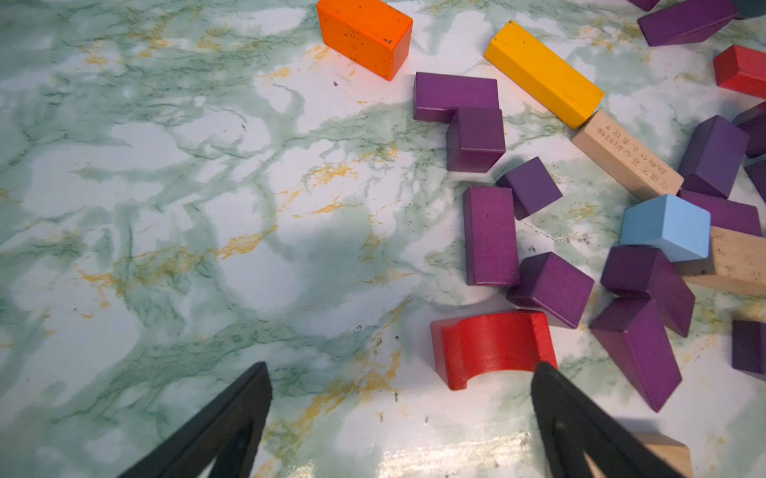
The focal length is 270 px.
(1) Is the pointing axis of your fingers within 2 inches of the purple brick near (x=628, y=331)?
Solution: No.
(2) How much do the fingers need to go left or right to get in line with the long purple bar near (x=443, y=92)? Use inches.
Solution: 1.3 inches to the right.
(3) Which way is the light-blue cube from the gripper, left or right?
Solution: Right.
(4) Give the distance from the end effector fingertips to the orange block near (x=365, y=28). Use inches.
Solution: 7.5 inches.
(5) Would the light-blue cube remain out ahead of the end effector after it moves 2 inches forward?
Solution: Yes.
